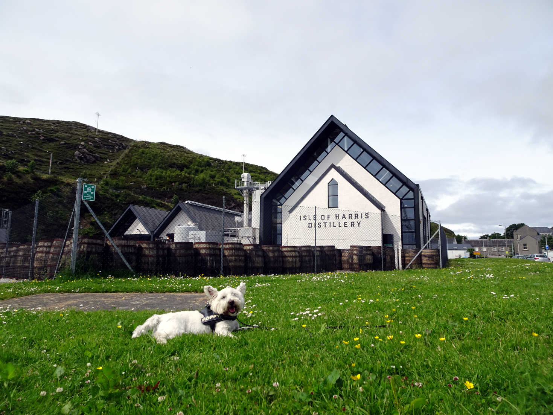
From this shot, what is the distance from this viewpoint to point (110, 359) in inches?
126

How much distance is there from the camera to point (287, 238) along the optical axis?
24.6 metres

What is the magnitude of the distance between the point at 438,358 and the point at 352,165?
22.6 m

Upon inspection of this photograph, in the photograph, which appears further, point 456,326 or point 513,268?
point 513,268

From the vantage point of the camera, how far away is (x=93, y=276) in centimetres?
1198

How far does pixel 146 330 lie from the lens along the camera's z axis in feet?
13.6

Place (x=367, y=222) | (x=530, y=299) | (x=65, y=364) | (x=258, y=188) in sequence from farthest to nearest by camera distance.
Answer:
(x=258, y=188) → (x=367, y=222) → (x=530, y=299) → (x=65, y=364)

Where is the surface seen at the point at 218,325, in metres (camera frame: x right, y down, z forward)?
(-0.76, 1.57, 4.27)

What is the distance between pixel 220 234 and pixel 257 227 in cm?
356

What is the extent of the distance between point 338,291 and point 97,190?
56.3 metres

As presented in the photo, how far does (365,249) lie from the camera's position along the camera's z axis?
677 inches

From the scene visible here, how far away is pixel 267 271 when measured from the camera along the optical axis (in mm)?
15227

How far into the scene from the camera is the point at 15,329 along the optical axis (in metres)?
4.63

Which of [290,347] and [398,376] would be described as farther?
[290,347]

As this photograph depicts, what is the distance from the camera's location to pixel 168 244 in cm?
1368

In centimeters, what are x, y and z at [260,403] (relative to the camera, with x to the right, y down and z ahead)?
(-12, 141, 231)

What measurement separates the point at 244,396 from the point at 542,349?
2740mm

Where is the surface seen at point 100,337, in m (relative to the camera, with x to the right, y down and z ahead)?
(-2.20, 1.63, 4.02)

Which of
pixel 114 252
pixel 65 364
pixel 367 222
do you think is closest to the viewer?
pixel 65 364

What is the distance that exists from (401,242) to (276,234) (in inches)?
378

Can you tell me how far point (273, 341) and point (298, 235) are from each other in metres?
21.3

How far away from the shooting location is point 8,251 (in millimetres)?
15398

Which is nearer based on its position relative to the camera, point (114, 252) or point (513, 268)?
point (114, 252)
